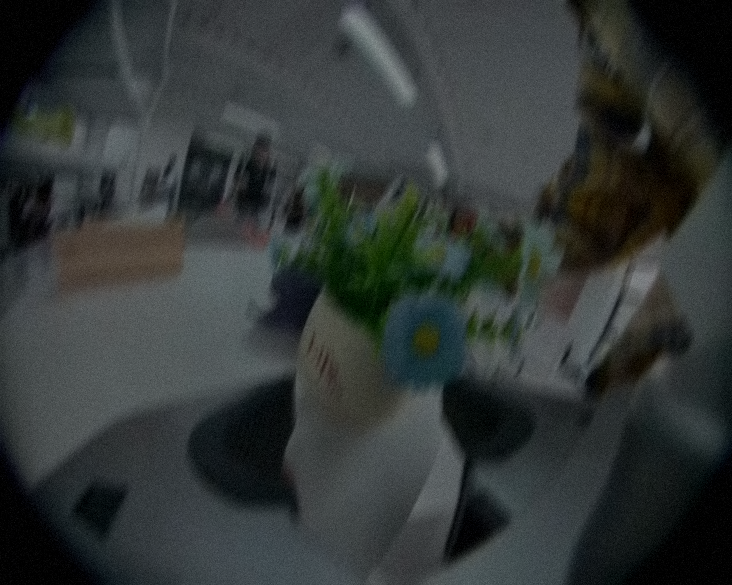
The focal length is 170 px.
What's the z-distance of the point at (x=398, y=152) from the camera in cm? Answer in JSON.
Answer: {"result_cm": 338}
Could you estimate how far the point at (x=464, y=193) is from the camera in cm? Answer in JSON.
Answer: {"result_cm": 392}
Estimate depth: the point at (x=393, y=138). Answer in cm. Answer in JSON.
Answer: {"result_cm": 282}
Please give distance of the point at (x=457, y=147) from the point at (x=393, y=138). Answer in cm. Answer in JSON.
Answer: {"result_cm": 132}
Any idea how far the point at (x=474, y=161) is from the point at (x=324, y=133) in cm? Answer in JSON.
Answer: {"result_cm": 343}
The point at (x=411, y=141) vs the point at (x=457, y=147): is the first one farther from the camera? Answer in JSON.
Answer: {"result": true}
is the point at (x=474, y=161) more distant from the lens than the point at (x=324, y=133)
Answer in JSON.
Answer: {"result": false}
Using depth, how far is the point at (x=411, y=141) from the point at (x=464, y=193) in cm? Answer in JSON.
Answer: {"result_cm": 209}
